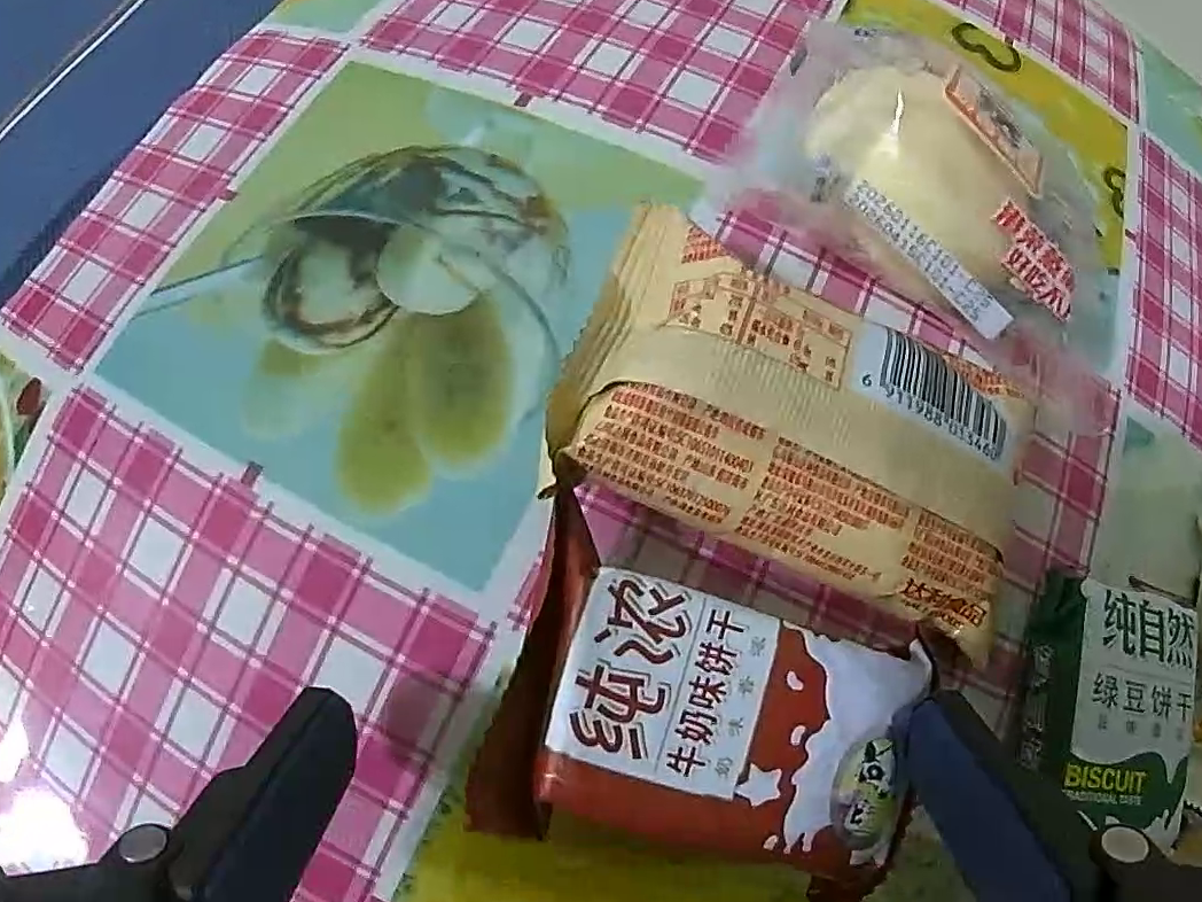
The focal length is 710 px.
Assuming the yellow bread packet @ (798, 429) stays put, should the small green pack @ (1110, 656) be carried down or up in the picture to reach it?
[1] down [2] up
2
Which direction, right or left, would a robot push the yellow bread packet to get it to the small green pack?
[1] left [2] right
2
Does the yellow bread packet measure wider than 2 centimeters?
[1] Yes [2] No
1
